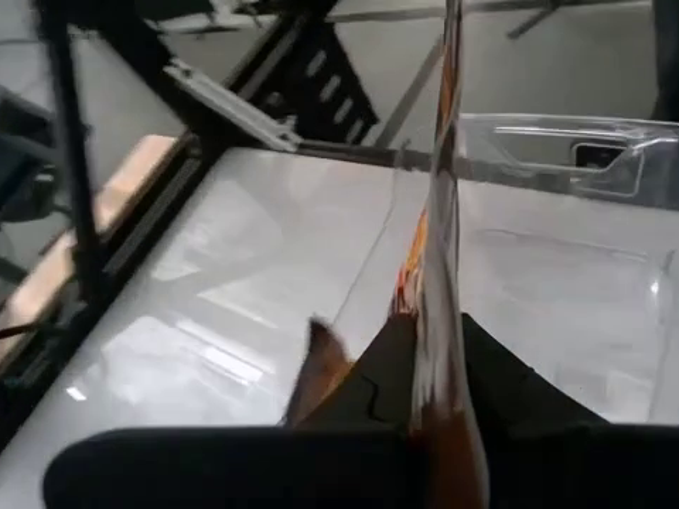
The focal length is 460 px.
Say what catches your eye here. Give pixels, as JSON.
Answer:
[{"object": "clear tray", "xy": [596, 269]}, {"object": "held packet", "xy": [429, 382]}]

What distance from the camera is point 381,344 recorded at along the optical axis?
8.6 cm

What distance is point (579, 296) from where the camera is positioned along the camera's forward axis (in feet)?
0.935

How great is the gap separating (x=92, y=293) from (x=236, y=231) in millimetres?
163

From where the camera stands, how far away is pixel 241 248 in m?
0.466

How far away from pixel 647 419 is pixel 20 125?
1948 mm

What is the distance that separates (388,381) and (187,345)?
38.9 cm

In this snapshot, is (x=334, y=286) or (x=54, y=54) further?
(x=54, y=54)

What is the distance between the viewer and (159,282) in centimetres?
49.6

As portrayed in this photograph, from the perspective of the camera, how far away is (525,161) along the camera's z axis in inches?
13.63

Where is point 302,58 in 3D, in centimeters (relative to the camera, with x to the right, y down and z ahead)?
(-5.1, -27.8, 65.9)

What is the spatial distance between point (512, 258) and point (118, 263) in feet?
1.373

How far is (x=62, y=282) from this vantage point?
559mm

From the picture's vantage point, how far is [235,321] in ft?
1.361

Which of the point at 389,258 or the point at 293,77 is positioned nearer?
the point at 389,258

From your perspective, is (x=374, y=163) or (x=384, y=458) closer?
(x=384, y=458)

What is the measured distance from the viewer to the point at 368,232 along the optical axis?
0.399 meters

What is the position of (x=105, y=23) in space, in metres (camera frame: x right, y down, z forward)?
(-0.215, -0.214, 0.445)
